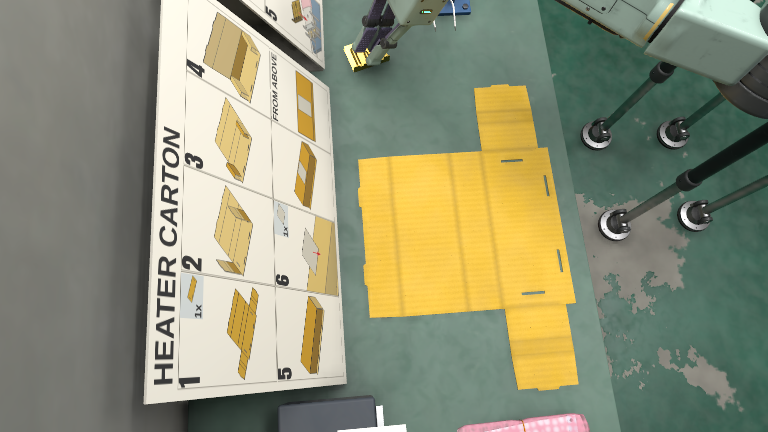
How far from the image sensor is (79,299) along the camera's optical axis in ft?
1.389

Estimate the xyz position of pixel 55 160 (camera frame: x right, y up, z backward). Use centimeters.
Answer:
(-24.7, 4.2, -40.2)

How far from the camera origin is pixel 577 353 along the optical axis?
2.306ft

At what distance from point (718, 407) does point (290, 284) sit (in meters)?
1.431

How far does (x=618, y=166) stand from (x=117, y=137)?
5.045 ft

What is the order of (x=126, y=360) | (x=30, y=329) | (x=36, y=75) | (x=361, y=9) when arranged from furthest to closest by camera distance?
(x=361, y=9) → (x=126, y=360) → (x=36, y=75) → (x=30, y=329)

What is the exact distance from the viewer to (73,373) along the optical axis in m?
0.407

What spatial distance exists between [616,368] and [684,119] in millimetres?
794

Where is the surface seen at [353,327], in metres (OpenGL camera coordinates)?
(-0.040, -0.146, -0.699)

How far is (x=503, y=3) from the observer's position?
2.811 ft

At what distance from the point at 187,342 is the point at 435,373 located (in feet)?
1.112

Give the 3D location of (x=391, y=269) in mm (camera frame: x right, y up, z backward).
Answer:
(10, -72, -722)

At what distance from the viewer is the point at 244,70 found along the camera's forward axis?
615mm

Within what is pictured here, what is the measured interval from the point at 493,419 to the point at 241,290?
362 millimetres

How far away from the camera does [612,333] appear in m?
1.532

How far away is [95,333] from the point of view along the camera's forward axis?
1.463 feet

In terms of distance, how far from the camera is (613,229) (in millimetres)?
1585

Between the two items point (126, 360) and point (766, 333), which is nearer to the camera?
point (126, 360)

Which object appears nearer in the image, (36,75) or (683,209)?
(36,75)

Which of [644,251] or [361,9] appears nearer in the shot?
[361,9]

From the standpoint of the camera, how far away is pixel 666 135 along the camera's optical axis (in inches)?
66.77

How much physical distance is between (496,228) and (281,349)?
34.1 centimetres

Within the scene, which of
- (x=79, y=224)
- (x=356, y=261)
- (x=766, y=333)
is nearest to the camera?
(x=79, y=224)
